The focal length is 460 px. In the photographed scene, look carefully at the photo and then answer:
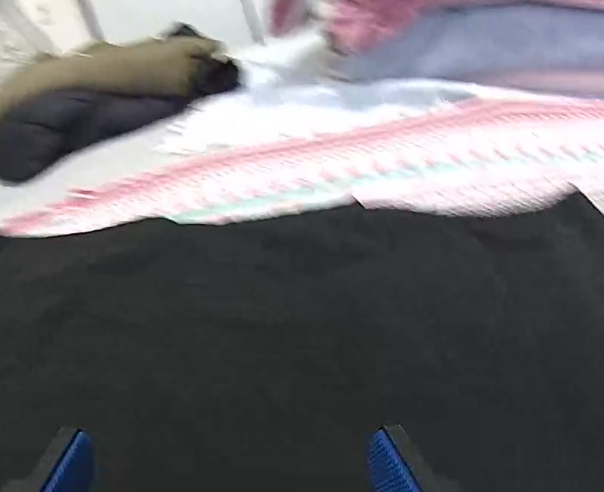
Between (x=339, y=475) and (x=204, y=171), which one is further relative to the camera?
(x=204, y=171)

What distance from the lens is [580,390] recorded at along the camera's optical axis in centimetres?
18.8

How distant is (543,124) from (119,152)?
25.82 inches

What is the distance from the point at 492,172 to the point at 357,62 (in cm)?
32.0

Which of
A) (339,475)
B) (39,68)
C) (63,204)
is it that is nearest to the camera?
(339,475)

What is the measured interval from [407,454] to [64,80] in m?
0.977

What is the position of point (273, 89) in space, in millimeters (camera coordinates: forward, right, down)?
(808, -44, -286)

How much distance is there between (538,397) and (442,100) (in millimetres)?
501

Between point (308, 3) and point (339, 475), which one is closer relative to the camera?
point (339, 475)

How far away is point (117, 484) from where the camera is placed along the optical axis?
0.169m

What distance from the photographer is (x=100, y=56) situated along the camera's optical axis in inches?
33.56

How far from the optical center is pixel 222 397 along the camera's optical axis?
212mm

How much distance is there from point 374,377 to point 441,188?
0.245 meters

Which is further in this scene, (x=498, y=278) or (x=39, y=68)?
(x=39, y=68)

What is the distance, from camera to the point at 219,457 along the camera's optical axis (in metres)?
0.182

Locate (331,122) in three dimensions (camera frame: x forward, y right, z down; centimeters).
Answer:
(61.3, 4.3, -16.8)

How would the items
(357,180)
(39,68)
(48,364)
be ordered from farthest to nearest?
(39,68), (357,180), (48,364)

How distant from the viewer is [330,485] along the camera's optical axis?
16.7 centimetres

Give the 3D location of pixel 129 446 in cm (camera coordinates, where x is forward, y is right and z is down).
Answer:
(18.7, -7.8, 9.2)

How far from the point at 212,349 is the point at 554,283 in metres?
0.210

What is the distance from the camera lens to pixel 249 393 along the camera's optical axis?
21.3 cm

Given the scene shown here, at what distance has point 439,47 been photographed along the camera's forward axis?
0.612m

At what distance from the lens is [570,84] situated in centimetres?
56.9
